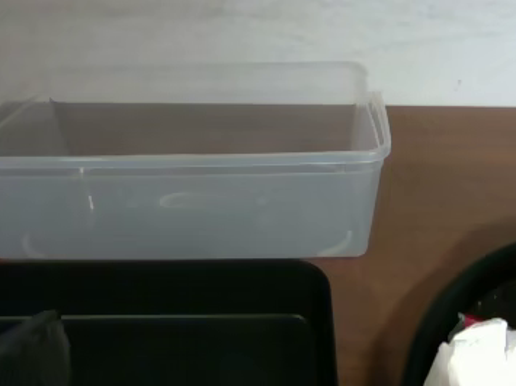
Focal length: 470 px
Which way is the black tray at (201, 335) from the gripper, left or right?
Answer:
left
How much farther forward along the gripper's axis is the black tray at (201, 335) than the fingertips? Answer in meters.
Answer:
0.149 m
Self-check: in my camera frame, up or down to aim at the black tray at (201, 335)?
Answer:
down
